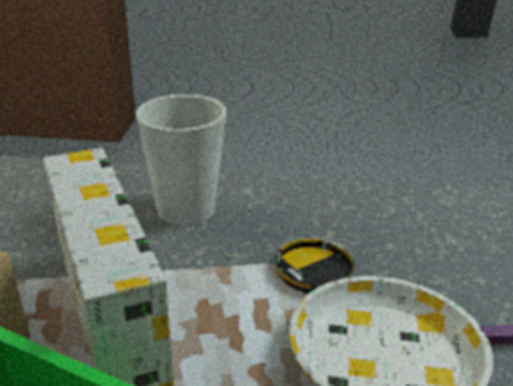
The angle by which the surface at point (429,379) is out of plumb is 90 deg.
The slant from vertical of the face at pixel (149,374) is 0 deg.
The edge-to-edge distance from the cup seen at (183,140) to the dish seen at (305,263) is 0.091 meters.
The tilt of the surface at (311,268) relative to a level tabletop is 0 deg.
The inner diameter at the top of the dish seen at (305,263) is 0.065 meters.
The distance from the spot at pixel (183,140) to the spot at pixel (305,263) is 0.151 meters.
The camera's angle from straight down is 60 deg.
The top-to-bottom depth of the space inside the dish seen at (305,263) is 0.009 meters.
